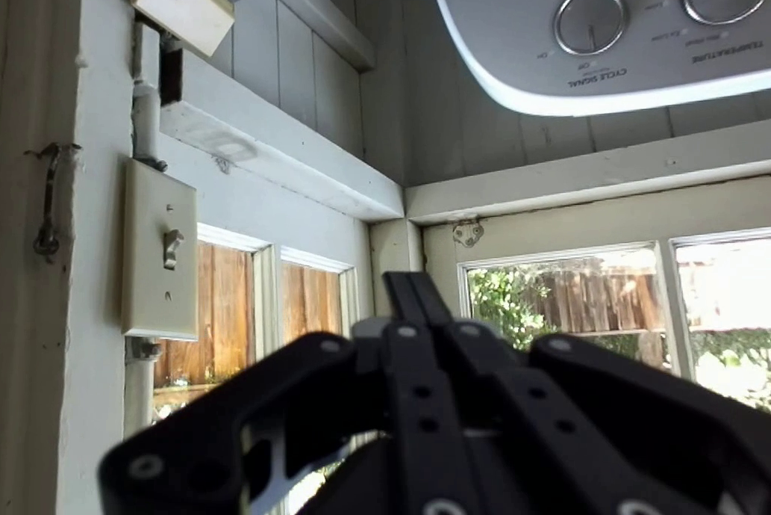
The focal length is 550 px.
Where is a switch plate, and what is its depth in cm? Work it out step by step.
Position in the image: (159, 291)
Edge pixels: (159, 337), (163, 174)
Apparent size = sqrt((163 - 159)^2 + (337 - 174)^2) = 163 px
Real size: about 11.0 cm
Distance from the camera = focal length * real size / apparent size = 550 * 11.0 / 163 = 37.1 cm
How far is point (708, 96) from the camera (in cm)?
43.7
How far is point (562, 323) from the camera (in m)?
0.737
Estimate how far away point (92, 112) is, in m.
0.339
